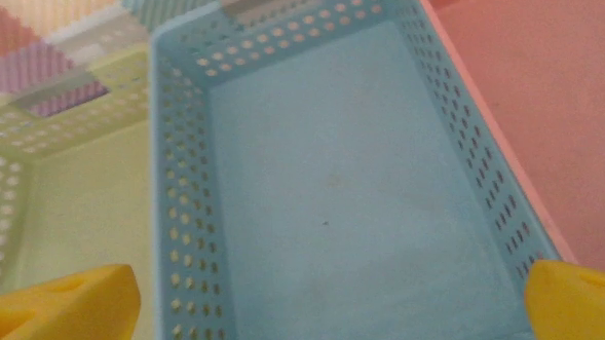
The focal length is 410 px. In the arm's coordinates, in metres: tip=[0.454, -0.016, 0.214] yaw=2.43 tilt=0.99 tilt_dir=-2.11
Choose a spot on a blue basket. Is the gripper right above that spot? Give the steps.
Blue basket: at (332, 242)
Where the gripper would land: (407, 331)
Gap right in the image ≈ -0.047 m
Gap up in the image ≈ 0.060 m
Image right, in the arm's axes = (cos(yaw), sin(yaw)) = (cos(2.43), sin(2.43)) = (-0.757, 0.653)
Image up, in the arm's axes = (-sin(yaw), cos(yaw)) = (-0.653, -0.757)
Move = gap right * image right + gap up * image up = -0.047 * (-0.757, 0.653) + 0.060 * (-0.653, -0.757) = (-0.004, -0.076) m
Target = tip + move = (0.454, -0.016) + (-0.004, -0.076) = (0.450, -0.092) m
Distance to move = sqrt((-0.004)^2 + (-0.076)^2) = 0.076 m
Lined up (within 0.02 m)? 0.076 >= 0.02, so no
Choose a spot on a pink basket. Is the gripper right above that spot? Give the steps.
Pink basket: at (544, 12)
Where the gripper would land: (407, 331)
Gap right in the image ≈ 0.138 m
Gap up in the image ≈ 0.233 m
Image right, in the arm's axes = (cos(yaw), sin(yaw)) = (cos(2.43), sin(2.43)) = (-0.757, 0.653)
Image up, in the arm's axes = (-sin(yaw), cos(yaw)) = (-0.653, -0.757)
Move = gap right * image right + gap up * image up = 0.138 * (-0.757, 0.653) + 0.233 * (-0.653, -0.757) = (-0.257, -0.086) m
Target = tip + move = (0.454, -0.016) + (-0.257, -0.086) = (0.197, -0.102) m
Distance to move = sqrt((-0.257)^2 + (-0.086)^2) = 0.271 m
Lined up (within 0.02 m)? 0.271 >= 0.02, so no
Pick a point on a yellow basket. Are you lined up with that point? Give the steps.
Yellow basket: at (74, 165)
Where the gripper would land: (407, 331)
Gap right in the image ≈ -0.308 m
Gap up in the image ≈ 0.153 m
Image right, in the arm's axes = (cos(yaw), sin(yaw)) = (cos(2.43), sin(2.43)) = (-0.757, 0.653)
Image up, in the arm's axes = (-sin(yaw), cos(yaw)) = (-0.653, -0.757)
Move = gap right * image right + gap up * image up = -0.308 * (-0.757, 0.653) + 0.153 * (-0.653, -0.757) = (0.133, -0.317) m
Target = tip + move = (0.454, -0.016) + (0.133, -0.317) = (0.587, -0.333) m
Distance to move = sqrt(0.133^2 + (-0.317)^2) = 0.344 m
Lined up (within 0.02 m)? 0.344 >= 0.02, so no
